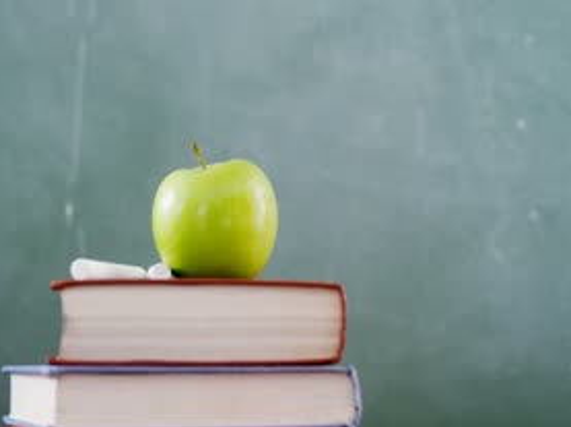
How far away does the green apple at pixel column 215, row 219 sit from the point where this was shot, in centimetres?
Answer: Its depth is about 95.0 centimetres.
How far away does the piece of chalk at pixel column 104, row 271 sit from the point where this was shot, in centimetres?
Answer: Its depth is about 92.9 centimetres.
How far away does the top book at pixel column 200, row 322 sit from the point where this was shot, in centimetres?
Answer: Its depth is about 87.8 centimetres.
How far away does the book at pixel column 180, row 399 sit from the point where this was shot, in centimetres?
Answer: Its depth is about 87.0 centimetres.
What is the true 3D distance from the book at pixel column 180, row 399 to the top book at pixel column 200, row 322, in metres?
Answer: Estimated: 0.044 metres.
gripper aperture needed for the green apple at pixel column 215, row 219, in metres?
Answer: Best guess: 0.077 metres.
